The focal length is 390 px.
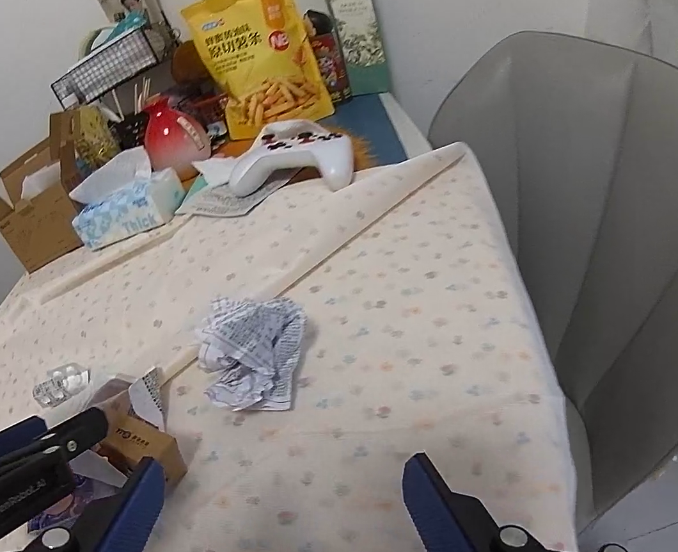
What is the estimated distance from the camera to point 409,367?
9.18 inches

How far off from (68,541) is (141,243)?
416mm

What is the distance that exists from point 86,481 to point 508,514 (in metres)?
0.248

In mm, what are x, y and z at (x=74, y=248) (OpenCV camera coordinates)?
(-402, -61, 510)

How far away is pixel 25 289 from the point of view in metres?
0.479

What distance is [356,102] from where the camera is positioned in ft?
2.394

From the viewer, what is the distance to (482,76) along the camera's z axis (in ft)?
1.502

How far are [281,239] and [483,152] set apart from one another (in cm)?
31.3

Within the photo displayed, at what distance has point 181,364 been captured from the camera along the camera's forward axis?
26.2cm

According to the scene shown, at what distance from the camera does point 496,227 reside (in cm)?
33.9

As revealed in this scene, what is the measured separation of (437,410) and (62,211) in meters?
0.562

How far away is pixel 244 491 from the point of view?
186 millimetres

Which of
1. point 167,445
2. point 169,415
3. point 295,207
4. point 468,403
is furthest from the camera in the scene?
point 295,207

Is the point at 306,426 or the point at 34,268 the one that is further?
the point at 34,268

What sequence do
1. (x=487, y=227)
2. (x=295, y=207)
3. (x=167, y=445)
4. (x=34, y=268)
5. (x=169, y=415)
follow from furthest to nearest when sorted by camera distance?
(x=34, y=268), (x=295, y=207), (x=487, y=227), (x=169, y=415), (x=167, y=445)

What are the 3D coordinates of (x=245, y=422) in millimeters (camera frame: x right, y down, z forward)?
(-56, 88, 223)

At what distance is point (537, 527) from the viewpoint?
0.469 feet

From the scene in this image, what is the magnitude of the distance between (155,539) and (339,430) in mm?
126

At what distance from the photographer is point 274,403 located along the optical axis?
222mm

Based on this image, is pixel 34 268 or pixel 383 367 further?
pixel 34 268

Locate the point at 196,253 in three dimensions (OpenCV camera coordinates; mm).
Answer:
(-147, -27, 392)

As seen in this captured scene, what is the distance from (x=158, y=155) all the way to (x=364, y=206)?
0.372 metres

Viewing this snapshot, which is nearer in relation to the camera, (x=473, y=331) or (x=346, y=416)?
(x=346, y=416)
